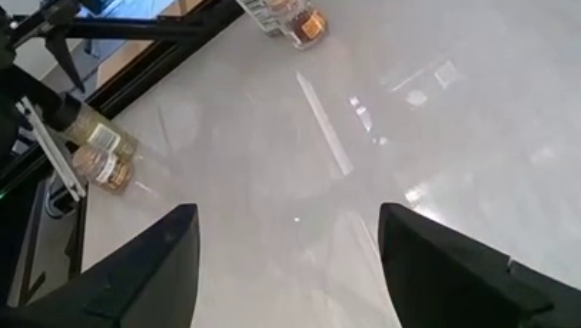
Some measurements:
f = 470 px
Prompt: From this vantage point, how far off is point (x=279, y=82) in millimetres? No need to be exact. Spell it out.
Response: Four hundred seventy-one millimetres

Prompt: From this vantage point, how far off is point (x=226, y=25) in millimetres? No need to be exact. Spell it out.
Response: Five hundred ninety-one millimetres

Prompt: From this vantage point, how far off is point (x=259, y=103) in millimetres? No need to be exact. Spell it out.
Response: Four hundred seventy-two millimetres

